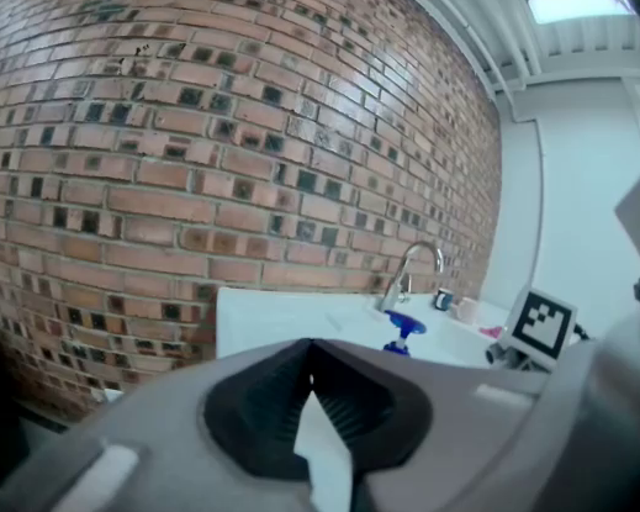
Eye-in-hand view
estimated depth of the point at (336,202)	19 inches.
closer one (the point at (470,302), the point at (472,273))	The point at (470,302).
depth to the point at (184,193)	12 inches.
the point at (421,294) depth from viewpoint	31 inches.
d_depth(the point at (281,167), the point at (345,360))	12 inches.
the point at (281,167) to the point at (472,273) dist	55 inches.
